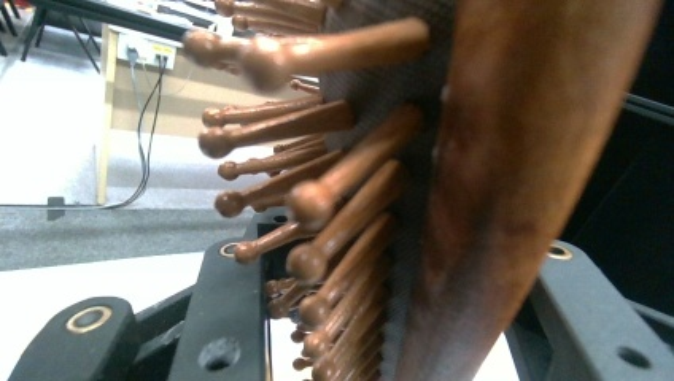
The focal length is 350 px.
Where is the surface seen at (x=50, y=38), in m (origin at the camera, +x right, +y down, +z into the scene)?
(-2.278, -1.209, 2.720)

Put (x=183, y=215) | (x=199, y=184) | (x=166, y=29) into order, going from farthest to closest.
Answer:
1. (x=199, y=184)
2. (x=183, y=215)
3. (x=166, y=29)

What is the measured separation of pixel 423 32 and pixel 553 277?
0.052 metres

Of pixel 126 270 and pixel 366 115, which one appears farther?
pixel 126 270

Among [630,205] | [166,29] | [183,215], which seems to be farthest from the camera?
[183,215]

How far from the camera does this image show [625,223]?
3.093 ft

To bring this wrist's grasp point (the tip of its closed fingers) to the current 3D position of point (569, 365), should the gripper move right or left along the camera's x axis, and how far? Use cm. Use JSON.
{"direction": "right", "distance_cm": 2.6}

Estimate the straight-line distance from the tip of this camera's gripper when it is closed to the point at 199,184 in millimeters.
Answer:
1733

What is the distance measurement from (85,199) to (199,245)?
0.481m

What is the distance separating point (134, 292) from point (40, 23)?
3186mm

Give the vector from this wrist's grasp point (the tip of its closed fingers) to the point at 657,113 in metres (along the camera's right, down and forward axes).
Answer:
(0.817, -0.208, 0.771)

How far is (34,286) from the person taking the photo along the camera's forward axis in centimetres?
30.8

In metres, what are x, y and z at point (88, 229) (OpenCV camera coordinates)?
(-0.894, 0.139, 1.230)

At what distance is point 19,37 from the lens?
254.1 centimetres

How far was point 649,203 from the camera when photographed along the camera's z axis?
35.64 inches

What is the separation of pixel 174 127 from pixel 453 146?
1.461 m

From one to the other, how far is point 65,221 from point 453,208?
5.048ft

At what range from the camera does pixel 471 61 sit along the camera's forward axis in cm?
4.1

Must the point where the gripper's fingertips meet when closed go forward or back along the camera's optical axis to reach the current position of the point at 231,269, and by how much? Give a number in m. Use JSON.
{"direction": "back", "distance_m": 0.042}

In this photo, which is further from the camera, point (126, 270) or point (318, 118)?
point (126, 270)

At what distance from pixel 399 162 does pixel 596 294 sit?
0.043 m

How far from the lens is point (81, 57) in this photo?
2674 millimetres

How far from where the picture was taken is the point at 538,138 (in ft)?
0.134

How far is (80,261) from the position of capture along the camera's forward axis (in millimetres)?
1114

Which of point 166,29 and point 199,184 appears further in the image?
point 199,184

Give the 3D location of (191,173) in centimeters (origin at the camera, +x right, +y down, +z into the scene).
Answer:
(-69.8, -8.2, 165.1)

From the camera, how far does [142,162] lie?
1.382 meters
